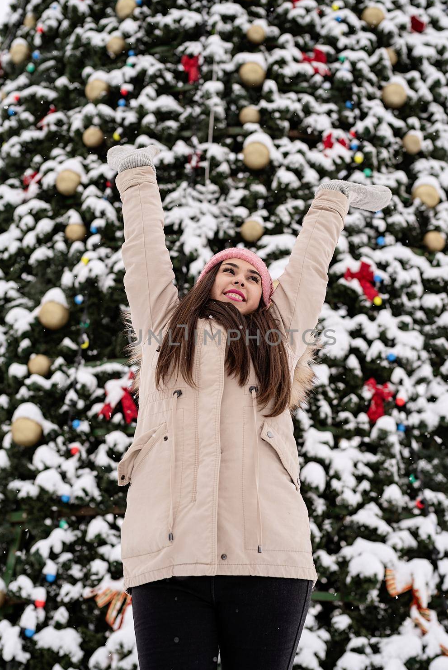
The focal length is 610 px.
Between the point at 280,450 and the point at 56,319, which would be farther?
the point at 56,319

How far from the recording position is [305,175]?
3.47 meters

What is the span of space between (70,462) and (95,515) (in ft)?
0.94

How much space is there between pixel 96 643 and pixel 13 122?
3.20m

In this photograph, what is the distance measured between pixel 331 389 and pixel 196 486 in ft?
6.17

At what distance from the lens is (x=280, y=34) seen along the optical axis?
3967mm

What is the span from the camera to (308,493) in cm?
282

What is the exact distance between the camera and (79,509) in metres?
2.95

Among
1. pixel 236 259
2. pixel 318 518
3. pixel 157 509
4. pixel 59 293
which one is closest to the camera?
pixel 157 509

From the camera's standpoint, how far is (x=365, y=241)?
3419mm

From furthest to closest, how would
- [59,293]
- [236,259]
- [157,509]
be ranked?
[59,293] > [236,259] > [157,509]

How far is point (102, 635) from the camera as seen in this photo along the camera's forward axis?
2660 millimetres

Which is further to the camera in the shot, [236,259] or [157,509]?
[236,259]

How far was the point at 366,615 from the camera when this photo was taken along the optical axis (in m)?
2.68

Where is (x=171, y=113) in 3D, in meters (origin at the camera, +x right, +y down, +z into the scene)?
(-0.32, -1.35, 3.71)

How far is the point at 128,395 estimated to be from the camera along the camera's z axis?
9.99 ft

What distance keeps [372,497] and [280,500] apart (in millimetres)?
1660

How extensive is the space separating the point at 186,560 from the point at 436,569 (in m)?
1.97

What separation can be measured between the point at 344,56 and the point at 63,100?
1841 millimetres

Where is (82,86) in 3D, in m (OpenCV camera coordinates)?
(-0.93, -1.64, 4.01)

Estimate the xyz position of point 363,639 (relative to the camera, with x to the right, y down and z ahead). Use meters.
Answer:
(0.59, 1.30, 2.58)

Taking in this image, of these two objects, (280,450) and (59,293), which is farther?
(59,293)

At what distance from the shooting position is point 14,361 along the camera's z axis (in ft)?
10.8
